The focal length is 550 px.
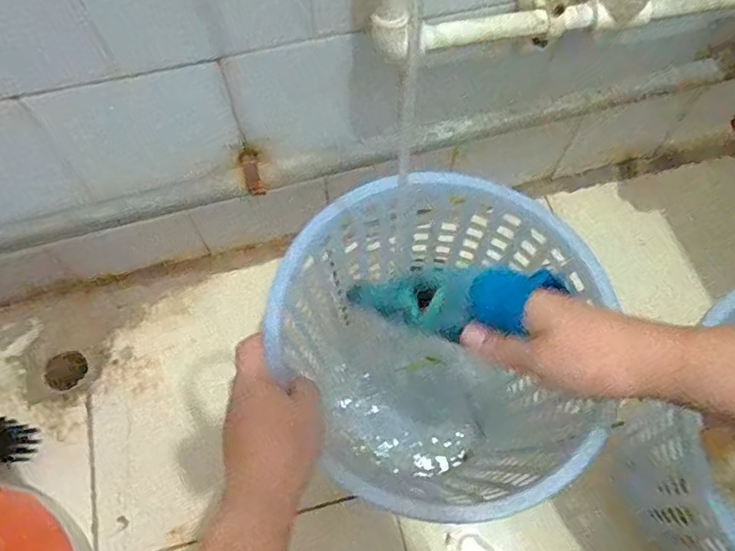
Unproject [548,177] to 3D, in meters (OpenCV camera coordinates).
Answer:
(0.239, -0.129, 0.722)

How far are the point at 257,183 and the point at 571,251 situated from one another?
27.9 cm

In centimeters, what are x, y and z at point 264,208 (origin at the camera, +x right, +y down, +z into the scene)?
(-12.3, -8.0, 65.3)

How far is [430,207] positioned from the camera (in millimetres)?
494

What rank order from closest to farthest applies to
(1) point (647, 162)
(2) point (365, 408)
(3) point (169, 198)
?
(3) point (169, 198)
(2) point (365, 408)
(1) point (647, 162)

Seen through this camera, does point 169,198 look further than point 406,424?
No

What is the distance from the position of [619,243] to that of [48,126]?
26.57 inches

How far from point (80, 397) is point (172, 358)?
4.20 inches

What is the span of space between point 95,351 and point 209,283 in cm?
15.0

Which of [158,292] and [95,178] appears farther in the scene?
[158,292]

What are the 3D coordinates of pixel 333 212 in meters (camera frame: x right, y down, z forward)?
(-0.028, -0.052, 0.445)

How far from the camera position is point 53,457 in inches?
23.03

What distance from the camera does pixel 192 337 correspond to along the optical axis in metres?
0.644

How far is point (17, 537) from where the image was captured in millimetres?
430

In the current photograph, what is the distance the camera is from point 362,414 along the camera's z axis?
1.906 feet

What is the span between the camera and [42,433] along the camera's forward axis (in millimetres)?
595

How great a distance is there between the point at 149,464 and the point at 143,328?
0.155m

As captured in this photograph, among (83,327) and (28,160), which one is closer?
(28,160)

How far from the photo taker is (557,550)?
553mm

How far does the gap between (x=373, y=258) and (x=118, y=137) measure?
0.817 feet

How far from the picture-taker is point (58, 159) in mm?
465

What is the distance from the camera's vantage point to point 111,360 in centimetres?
63.3

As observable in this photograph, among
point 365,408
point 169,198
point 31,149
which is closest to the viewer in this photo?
point 31,149
